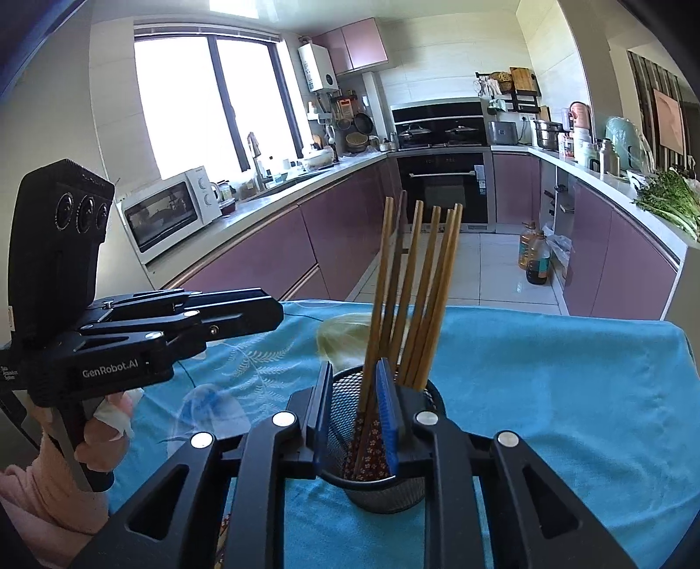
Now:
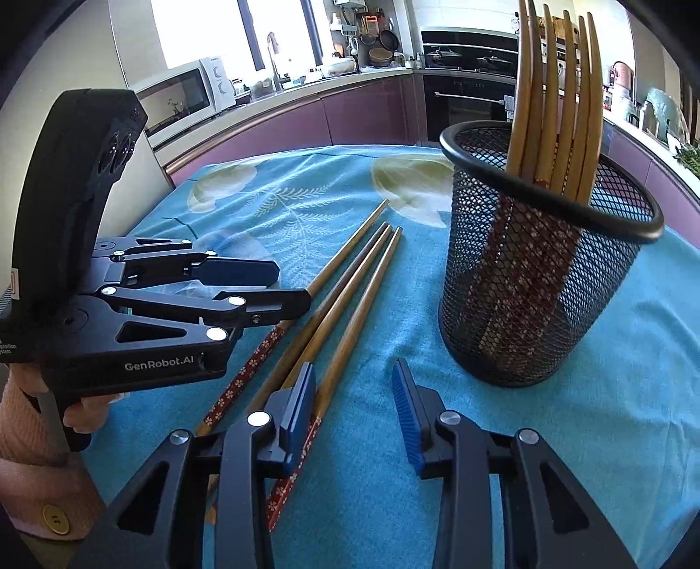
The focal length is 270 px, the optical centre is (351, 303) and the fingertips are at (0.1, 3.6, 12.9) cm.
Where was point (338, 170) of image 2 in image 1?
[293, 334]
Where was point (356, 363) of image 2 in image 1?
[292, 495]
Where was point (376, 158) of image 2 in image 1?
[321, 322]
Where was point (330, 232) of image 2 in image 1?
[283, 400]
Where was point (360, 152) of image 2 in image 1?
[311, 313]
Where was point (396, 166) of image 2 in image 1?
[334, 332]
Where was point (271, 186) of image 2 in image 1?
[245, 346]
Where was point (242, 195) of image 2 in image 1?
[224, 349]
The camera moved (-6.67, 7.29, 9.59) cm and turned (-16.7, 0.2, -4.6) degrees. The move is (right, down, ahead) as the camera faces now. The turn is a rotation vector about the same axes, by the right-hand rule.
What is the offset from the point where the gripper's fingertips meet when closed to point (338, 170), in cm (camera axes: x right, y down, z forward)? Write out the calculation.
Match in image 1: (293, 334)
Lens distortion: too large to triangulate
Estimated depth ≈ 26.5 cm
Right of the camera ≈ -1.5 cm
Down from the camera ≈ -14.2 cm
Offset = (right, down, depth) - fingertips = (-1.5, -14.2, 26.5) - (0.1, 3.6, 12.9) = (-1.6, -17.8, 13.6) cm
If I closed now, would that point be between the fingertips? no
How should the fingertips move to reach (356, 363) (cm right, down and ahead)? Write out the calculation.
Match in image 1: (292, 495)
Lens distortion: too large to triangulate
Estimated depth ≈ 13.3 cm
Right of the camera = (x - centre x) · depth / focal length = (356 - 351) · 13.3 / 270 = 0.2 cm
Down from the camera = (y - centre y) · depth / focal length = (363 - 303) · 13.3 / 270 = 3.0 cm
Offset = (right, down, depth) - fingertips = (0.2, 3.0, 13.3) - (0.1, 3.6, 12.9) = (0.1, -0.6, 0.4) cm
If I closed now, would that point be between the fingertips? maybe
